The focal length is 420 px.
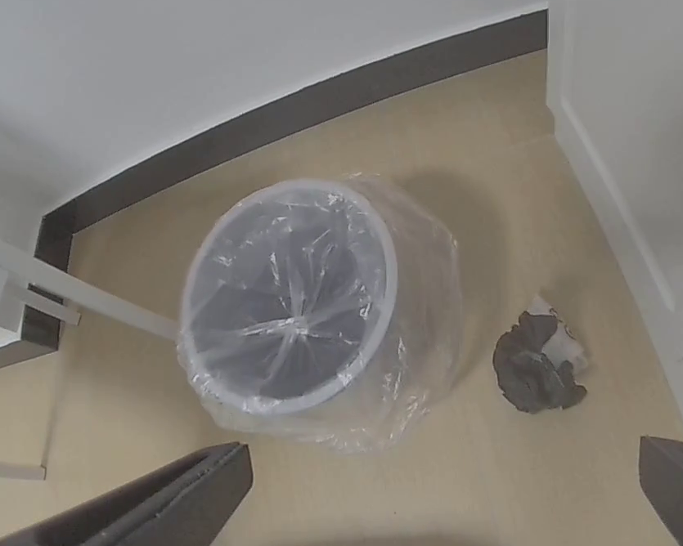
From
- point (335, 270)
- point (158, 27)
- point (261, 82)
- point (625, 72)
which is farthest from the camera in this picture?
point (261, 82)

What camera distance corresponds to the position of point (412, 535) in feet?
1.627

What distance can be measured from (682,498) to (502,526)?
0.492 meters

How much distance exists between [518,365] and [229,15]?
61.8 cm

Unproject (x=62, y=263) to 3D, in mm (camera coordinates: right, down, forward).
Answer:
(-664, -12, 945)

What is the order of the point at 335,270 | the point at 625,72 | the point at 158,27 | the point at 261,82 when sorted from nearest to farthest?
the point at 625,72, the point at 335,270, the point at 158,27, the point at 261,82

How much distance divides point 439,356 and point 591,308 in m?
0.249

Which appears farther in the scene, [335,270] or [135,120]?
[135,120]

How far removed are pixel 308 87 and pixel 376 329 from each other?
530mm

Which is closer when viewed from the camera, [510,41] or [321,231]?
[321,231]

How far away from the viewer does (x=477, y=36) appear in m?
0.639

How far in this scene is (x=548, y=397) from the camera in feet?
1.226

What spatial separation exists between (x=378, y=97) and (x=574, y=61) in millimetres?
431

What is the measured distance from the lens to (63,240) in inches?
37.64

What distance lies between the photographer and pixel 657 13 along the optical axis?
200 millimetres

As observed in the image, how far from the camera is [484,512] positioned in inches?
18.56

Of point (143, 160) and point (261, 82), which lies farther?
point (143, 160)

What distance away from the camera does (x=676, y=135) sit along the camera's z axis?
0.238 m

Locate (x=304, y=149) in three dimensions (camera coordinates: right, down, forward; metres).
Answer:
(-0.074, -0.230, 0.791)

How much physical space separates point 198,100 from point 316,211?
432mm

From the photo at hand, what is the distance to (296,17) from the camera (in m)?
0.592

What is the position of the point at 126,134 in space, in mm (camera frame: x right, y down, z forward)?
(-414, -249, 756)

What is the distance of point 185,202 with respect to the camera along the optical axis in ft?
2.840
